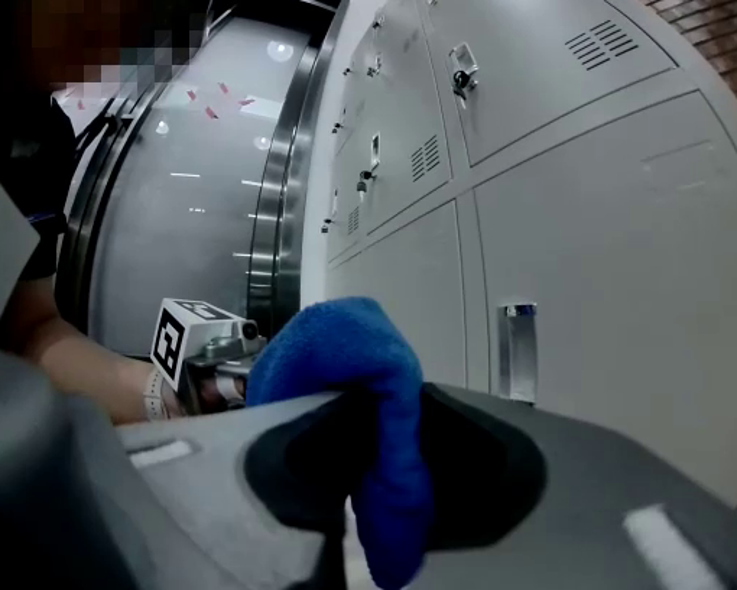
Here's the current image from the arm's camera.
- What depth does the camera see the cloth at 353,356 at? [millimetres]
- 90 mm
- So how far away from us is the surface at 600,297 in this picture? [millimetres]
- 116 mm
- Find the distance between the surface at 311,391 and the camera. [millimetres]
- 89 mm
